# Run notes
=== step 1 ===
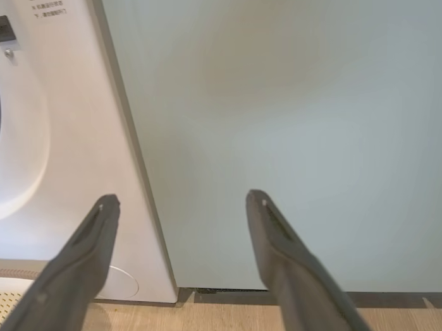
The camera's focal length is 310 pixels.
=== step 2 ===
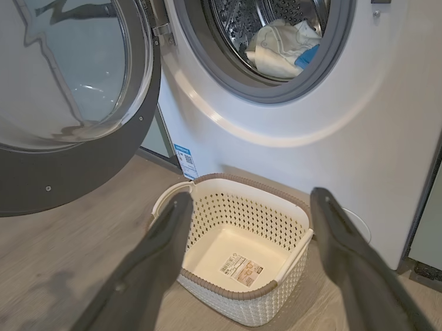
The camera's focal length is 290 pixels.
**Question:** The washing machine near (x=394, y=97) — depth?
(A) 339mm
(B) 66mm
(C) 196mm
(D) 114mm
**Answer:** A

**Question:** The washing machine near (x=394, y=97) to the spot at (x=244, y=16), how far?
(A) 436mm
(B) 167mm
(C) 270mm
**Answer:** A

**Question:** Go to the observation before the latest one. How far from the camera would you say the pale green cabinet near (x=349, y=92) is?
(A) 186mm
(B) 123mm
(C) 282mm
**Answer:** C

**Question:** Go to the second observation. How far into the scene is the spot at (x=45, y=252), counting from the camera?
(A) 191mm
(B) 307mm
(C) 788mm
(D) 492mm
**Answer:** C

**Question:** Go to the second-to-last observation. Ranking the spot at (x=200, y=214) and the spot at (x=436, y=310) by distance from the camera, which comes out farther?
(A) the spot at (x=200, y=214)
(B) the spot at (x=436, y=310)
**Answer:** B

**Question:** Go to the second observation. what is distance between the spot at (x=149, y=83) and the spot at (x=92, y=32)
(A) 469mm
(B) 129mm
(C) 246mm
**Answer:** B

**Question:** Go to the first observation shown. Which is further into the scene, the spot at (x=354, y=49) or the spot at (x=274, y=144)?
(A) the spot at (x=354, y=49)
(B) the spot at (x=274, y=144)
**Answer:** B

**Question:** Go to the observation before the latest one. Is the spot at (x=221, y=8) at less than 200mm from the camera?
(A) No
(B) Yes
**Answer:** A

